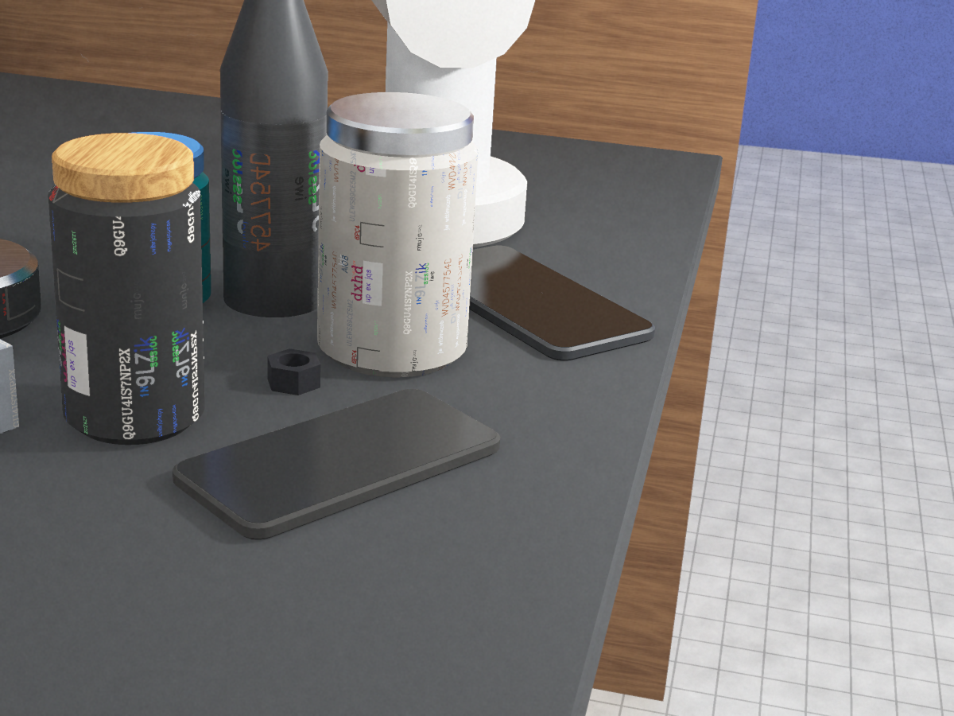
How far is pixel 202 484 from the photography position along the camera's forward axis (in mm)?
644

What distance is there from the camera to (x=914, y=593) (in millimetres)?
1725

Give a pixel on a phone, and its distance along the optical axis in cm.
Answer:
[333, 462], 66.9 cm

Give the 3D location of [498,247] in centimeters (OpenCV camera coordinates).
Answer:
(1.4, -7.3, 94.9)

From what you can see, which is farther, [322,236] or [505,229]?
[505,229]

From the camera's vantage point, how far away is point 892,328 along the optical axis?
249.0 cm

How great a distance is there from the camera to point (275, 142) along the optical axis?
0.798 m

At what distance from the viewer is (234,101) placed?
79.5 cm

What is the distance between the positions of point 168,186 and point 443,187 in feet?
0.491

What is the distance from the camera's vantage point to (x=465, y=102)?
949 millimetres

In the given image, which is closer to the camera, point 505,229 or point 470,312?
point 470,312

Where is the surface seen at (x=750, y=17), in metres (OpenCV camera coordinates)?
(0.231, -0.286, 1.219)

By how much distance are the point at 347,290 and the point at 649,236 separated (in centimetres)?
32.0

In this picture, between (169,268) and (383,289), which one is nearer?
(169,268)

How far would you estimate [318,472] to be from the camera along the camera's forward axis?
2.162ft

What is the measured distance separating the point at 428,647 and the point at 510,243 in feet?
1.532

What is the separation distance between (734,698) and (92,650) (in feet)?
3.578

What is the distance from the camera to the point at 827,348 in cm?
239.3
